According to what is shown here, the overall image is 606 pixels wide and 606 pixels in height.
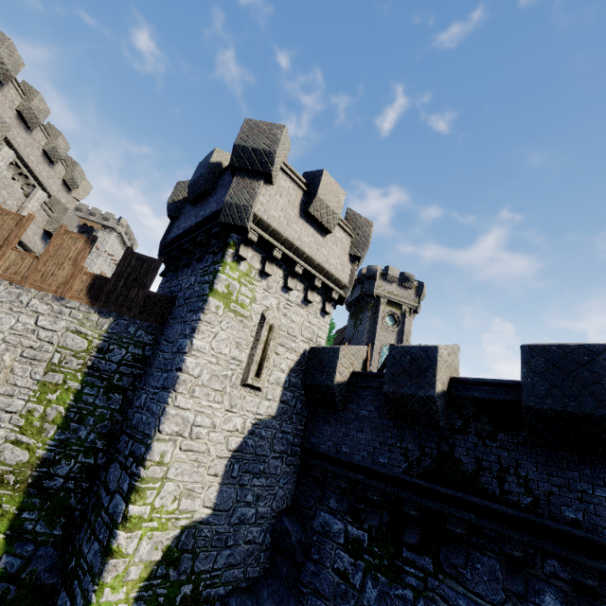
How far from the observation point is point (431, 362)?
7.33 metres

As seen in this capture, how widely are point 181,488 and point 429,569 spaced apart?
585 cm

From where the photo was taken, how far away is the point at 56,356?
853cm

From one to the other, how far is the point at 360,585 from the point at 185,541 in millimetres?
4390

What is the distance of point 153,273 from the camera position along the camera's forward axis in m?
9.91

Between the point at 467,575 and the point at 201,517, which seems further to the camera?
the point at 201,517

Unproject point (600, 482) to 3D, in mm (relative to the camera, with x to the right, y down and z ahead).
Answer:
(5114, 3081, 5203)

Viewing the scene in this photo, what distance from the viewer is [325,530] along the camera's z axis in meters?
8.59

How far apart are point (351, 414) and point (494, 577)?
4374 millimetres

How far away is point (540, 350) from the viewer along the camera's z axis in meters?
5.96

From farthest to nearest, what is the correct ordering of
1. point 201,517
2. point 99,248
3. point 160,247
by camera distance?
1. point 99,248
2. point 160,247
3. point 201,517

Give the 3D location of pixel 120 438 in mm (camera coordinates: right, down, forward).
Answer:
(-4841, 3609, 8047)

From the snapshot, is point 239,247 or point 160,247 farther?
point 160,247

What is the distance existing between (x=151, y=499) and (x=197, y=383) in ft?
8.40

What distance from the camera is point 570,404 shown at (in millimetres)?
5328

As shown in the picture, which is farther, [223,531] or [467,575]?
[223,531]

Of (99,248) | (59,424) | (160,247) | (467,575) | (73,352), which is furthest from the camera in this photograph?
(99,248)

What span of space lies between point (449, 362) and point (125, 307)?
31.1 feet

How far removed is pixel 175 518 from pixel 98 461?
287cm

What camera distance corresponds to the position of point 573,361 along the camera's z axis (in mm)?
5555

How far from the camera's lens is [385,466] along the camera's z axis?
7.73m

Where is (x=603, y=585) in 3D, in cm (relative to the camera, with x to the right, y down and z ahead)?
(500, 470, 504)

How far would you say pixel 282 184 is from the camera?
9852mm
